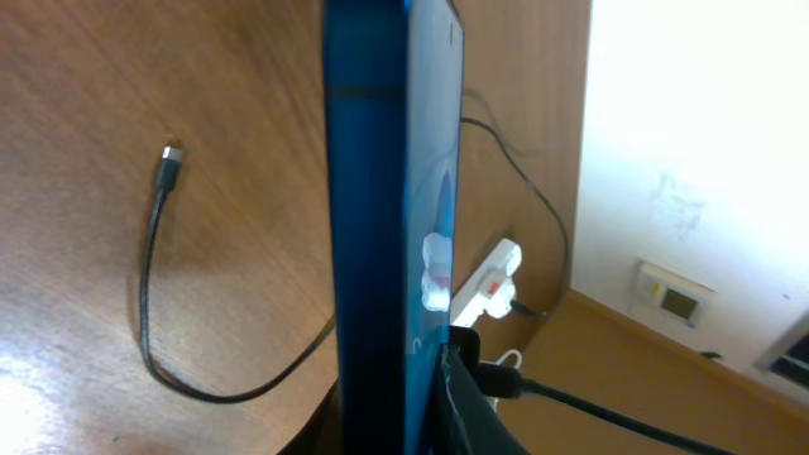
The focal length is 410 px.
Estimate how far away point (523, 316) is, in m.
0.85
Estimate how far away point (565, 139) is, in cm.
61.4
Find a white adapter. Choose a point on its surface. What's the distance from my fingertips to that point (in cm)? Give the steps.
Where the fingertips would meet: at (401, 373), depth ≈ 9.5 cm
White adapter: at (487, 292), depth ≈ 55.1 cm
Forward = object depth - fingertip depth = 55.1 - 9.5 = 45.6 cm
Right of the fingertips ≈ 11.0 cm
Down from the fingertips ≈ 5.3 cm
Straight-line distance = √(forward² + right² + down²) = √(45.6² + 11.0² + 5.3²) = 47.2 cm
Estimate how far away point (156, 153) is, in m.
0.23
